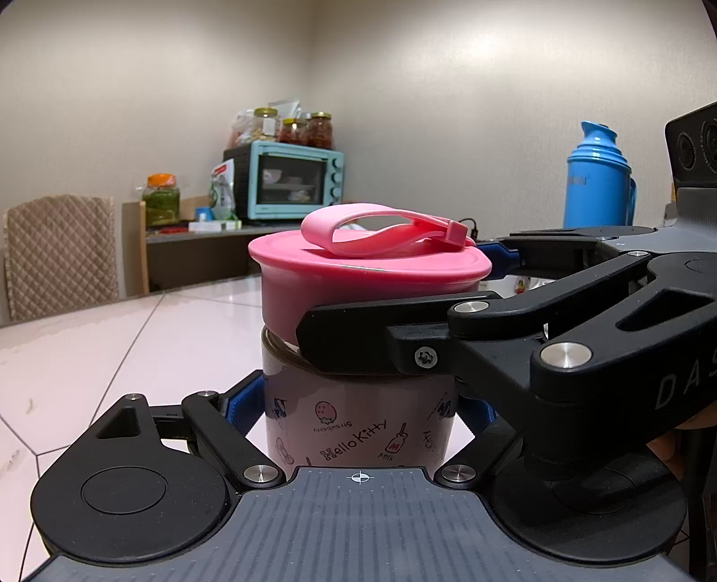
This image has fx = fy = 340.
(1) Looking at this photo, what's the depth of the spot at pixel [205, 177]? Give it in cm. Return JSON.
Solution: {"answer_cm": 118.4}
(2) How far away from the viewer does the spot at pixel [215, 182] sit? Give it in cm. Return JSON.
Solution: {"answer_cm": 109.5}
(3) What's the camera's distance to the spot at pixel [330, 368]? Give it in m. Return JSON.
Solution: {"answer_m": 0.090}
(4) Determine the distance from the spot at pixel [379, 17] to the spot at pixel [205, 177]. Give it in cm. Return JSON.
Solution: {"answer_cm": 103.6}
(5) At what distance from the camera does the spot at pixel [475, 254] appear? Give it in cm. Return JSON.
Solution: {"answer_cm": 11.6}
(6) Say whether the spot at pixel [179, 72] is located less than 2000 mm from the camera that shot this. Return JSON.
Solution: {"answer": true}
